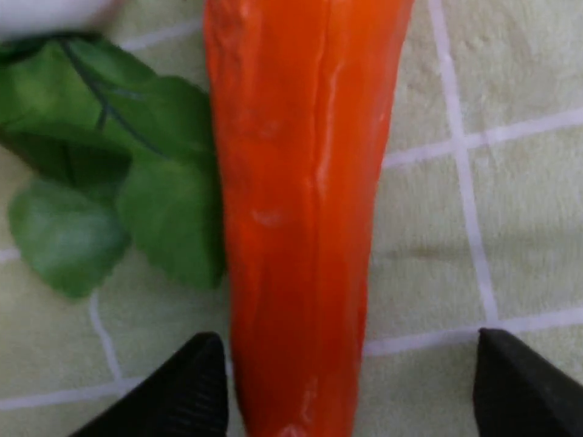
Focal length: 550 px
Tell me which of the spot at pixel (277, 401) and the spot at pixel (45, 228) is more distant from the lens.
spot at pixel (45, 228)
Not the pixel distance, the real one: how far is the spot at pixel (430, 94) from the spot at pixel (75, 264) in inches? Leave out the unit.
3.6
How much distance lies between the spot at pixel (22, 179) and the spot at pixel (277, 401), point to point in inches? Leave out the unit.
3.6
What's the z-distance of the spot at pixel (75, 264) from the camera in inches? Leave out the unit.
5.4
